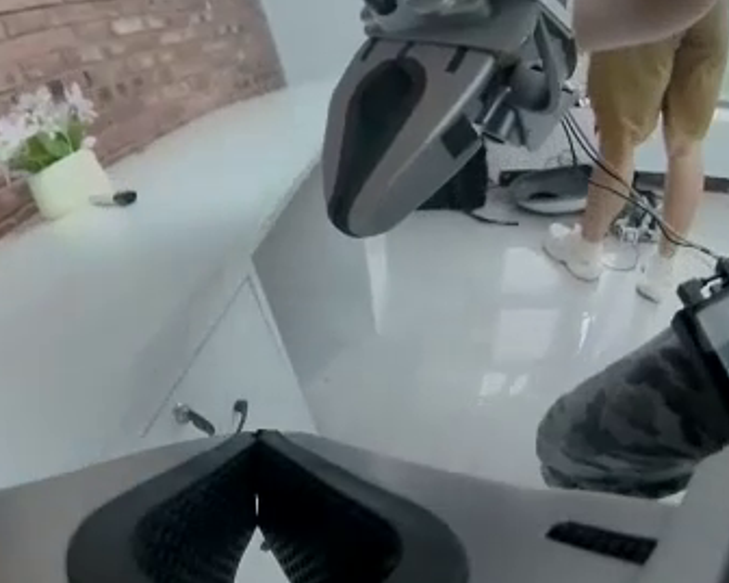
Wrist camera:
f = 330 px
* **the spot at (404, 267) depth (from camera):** 55 inches
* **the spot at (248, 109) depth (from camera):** 31 inches
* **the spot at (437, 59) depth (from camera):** 6 inches
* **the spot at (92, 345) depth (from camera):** 5 inches
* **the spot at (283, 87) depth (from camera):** 62 inches
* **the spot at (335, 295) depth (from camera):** 42 inches
